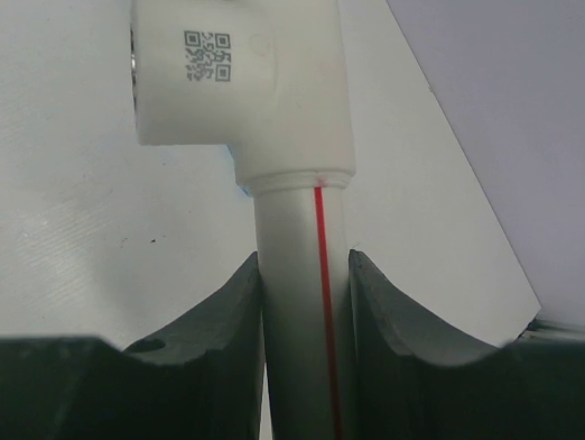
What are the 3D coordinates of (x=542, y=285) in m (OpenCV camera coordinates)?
(0.403, 0.105, 0.682)

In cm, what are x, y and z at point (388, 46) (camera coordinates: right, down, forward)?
(14.0, -25.2, 62.4)

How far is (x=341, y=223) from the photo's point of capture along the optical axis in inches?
4.43

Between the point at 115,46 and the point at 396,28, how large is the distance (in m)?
0.391

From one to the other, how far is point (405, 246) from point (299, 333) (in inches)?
20.34

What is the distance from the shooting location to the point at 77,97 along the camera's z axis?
45.5 cm

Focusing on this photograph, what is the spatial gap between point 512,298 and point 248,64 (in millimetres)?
704

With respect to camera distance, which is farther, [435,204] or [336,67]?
[435,204]

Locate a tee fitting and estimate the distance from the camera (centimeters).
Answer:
(240, 58), 9.6 centimeters

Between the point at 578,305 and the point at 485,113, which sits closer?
the point at 485,113

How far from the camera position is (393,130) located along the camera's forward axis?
0.612 metres

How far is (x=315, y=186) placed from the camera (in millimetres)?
107

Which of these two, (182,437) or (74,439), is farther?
(182,437)

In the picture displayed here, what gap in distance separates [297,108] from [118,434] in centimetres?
8.0

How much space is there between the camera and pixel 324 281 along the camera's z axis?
0.108m

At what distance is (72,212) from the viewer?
44.4cm

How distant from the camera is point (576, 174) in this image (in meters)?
0.540

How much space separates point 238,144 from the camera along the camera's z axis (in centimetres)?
10.7
